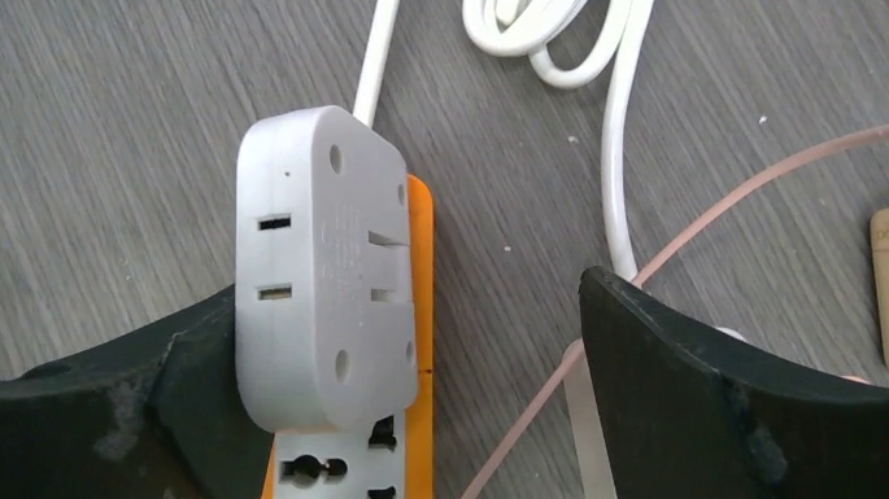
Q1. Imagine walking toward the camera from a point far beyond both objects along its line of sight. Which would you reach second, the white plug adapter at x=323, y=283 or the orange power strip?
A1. the white plug adapter

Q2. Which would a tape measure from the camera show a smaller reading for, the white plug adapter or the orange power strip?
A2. the white plug adapter

